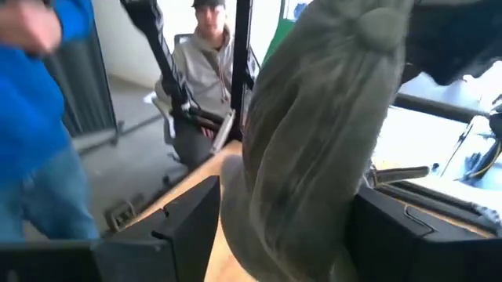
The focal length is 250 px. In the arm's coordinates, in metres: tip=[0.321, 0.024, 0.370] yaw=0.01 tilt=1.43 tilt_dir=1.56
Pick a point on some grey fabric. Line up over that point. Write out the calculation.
Grey fabric: pixel (328, 81)
Going straight down, the gripper lands at: (278, 183)
Error right in the image ≈ 0.009 m
Error up in the image ≈ -0.004 m
Image right, in the arm's axes = (cos(yaw), sin(yaw)) = (cos(0.01), sin(0.01)) = (1.000, 0.010)
Image up, in the arm's axes = (-sin(yaw), cos(yaw)) = (-0.010, 1.000)
Move = error right × image right + error up × image up = 0.009 × (1.000, 0.010) + (-0.004) × (-0.010, 1.000) = (0.009, -0.004) m
New position = tip + move = (0.321, 0.024) + (0.009, -0.004) = (0.330, 0.020) m
Distance to move = √(0.009² + (-0.004)²) = 0.010 m
Lined up to begin with (within 0.02 m)? 0.010 < 0.02, so yes
